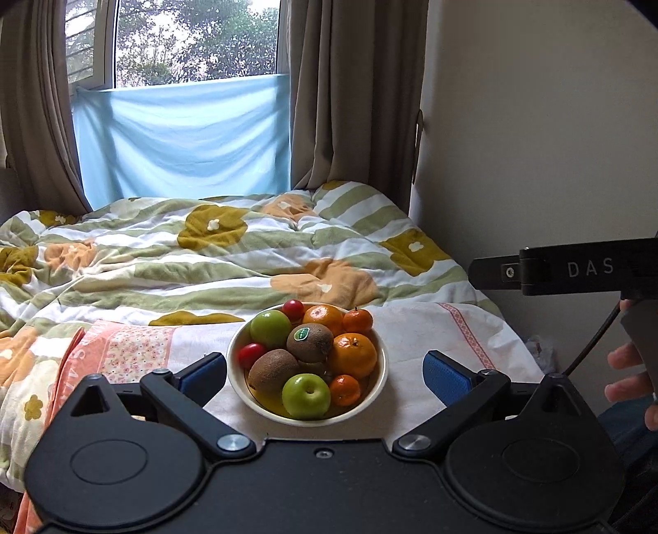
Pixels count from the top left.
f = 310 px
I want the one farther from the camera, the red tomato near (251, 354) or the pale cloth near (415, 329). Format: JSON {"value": "pale cloth"}
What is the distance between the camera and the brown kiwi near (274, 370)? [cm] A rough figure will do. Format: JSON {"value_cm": 33}
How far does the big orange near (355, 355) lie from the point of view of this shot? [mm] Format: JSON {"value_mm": 349}
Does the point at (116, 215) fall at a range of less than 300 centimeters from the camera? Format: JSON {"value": true}
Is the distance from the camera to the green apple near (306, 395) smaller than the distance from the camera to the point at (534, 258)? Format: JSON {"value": false}
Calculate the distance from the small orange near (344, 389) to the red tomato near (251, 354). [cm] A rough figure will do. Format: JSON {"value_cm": 12}
